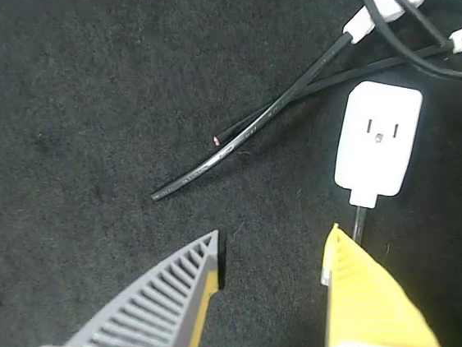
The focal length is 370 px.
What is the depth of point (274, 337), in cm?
19.5
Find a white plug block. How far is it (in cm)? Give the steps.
Location: (381, 117)
Opposite edges: (362, 206), (388, 84)
Size in pixels = sqrt((388 - 362)^2 + (206 - 84)^2) = 125 px
True size ≈ 5.7 cm
Depth = focal length * true size / size in pixels = 370 * 5.7 / 125 = 16.9 cm
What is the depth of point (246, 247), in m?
0.195
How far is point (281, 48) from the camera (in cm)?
19.1
